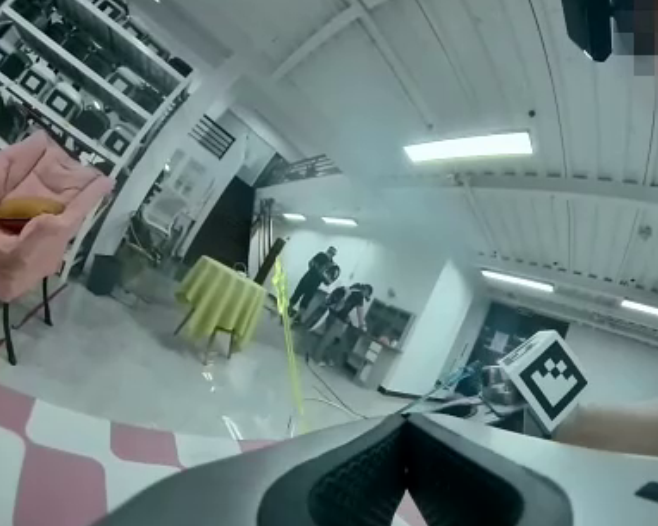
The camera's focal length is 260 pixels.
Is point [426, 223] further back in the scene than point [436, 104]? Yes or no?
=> yes
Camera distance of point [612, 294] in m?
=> 2.24 m
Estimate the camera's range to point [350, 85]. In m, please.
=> 2.51 m
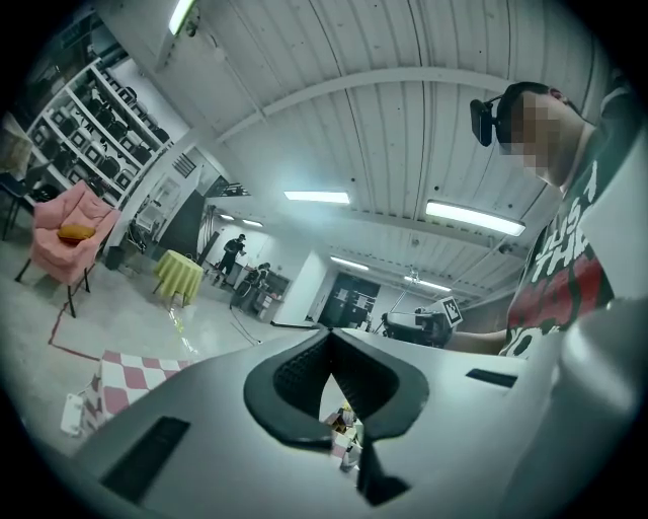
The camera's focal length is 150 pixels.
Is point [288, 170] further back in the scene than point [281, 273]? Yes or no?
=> no
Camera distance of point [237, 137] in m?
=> 2.08 m
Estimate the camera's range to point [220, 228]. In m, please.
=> 6.15 m
